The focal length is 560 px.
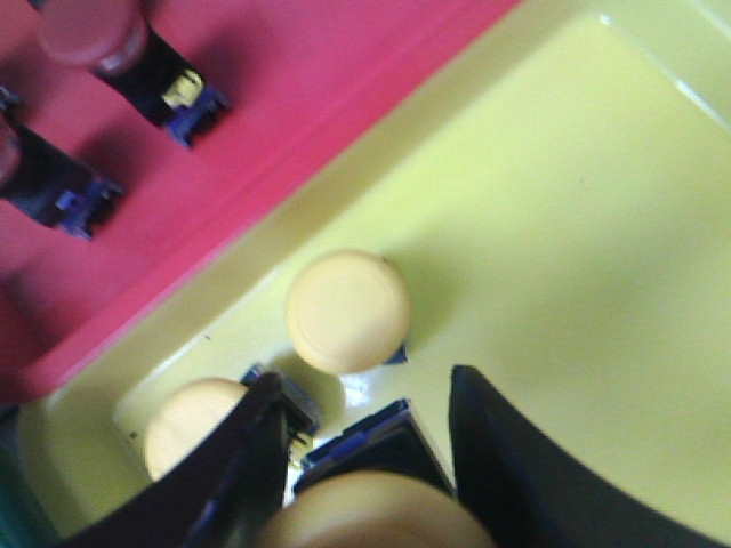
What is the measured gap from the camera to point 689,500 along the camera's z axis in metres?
0.21

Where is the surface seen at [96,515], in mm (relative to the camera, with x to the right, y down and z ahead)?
(-99, 95, 211)

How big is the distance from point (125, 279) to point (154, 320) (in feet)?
0.14

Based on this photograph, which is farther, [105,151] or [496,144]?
[105,151]

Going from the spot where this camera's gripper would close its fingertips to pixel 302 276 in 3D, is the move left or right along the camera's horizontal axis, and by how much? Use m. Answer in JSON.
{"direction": "left", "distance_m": 0.021}

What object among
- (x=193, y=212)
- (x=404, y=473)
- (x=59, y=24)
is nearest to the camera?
(x=404, y=473)

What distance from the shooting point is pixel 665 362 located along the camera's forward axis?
21.7 cm

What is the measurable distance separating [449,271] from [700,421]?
0.11 metres

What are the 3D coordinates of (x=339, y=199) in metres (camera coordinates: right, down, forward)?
(-0.010, -0.026, 0.241)

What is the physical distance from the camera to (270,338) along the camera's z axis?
244 millimetres

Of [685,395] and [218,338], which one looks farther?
[218,338]

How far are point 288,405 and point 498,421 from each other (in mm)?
129

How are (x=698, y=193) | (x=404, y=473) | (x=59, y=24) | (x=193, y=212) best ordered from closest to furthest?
(x=404, y=473), (x=59, y=24), (x=698, y=193), (x=193, y=212)

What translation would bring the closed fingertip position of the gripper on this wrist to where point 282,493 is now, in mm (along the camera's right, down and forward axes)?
(-18, 11, -13)

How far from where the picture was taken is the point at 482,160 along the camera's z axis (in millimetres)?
243

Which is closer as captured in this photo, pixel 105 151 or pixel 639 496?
pixel 639 496

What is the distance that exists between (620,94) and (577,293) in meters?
0.09

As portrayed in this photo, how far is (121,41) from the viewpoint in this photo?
197 mm

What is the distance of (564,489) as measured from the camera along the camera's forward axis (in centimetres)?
7.1

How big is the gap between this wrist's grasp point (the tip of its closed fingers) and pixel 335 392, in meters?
0.12

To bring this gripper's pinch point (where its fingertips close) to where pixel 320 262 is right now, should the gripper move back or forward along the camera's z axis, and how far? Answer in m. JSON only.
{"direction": "forward", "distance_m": 0.053}

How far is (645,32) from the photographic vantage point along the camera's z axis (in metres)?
0.24

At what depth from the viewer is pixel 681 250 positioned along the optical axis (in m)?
0.22

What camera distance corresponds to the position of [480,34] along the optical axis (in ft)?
0.73

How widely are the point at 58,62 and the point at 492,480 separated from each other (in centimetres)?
19.8

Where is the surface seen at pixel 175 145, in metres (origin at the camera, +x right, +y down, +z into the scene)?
(-0.088, -0.054, 0.266)

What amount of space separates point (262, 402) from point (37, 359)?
0.19m
